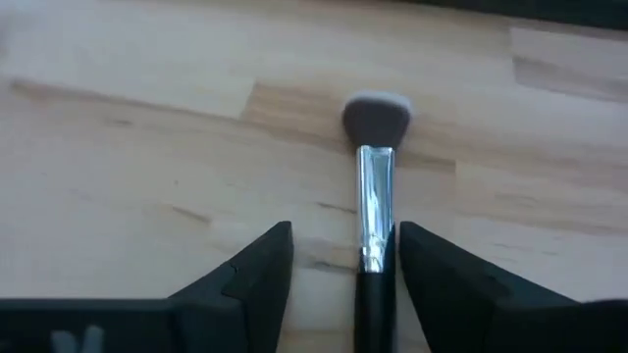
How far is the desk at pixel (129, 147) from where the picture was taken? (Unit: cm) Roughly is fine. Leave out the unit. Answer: 11
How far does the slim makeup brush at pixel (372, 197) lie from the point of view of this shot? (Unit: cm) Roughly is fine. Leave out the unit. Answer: 9
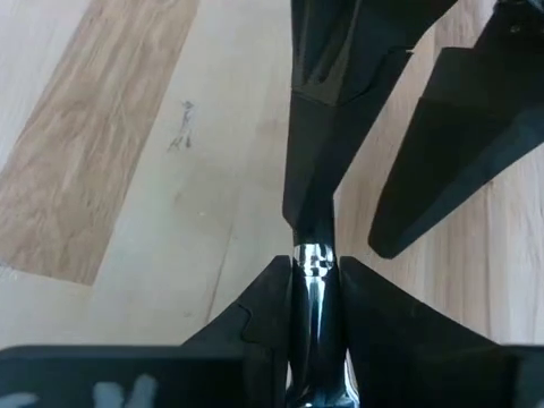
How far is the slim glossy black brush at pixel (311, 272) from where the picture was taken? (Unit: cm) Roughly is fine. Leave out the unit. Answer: 9
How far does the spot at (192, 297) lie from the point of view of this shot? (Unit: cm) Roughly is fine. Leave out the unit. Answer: 14
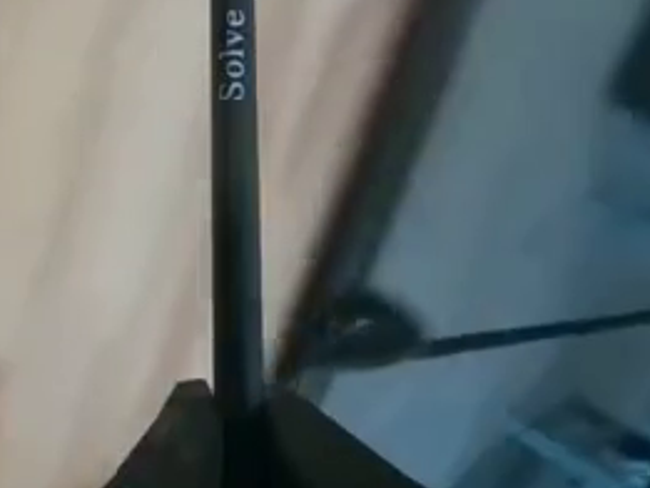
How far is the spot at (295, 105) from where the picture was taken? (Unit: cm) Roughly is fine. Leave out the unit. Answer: 40
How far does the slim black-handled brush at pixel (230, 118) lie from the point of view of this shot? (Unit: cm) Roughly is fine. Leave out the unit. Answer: 10
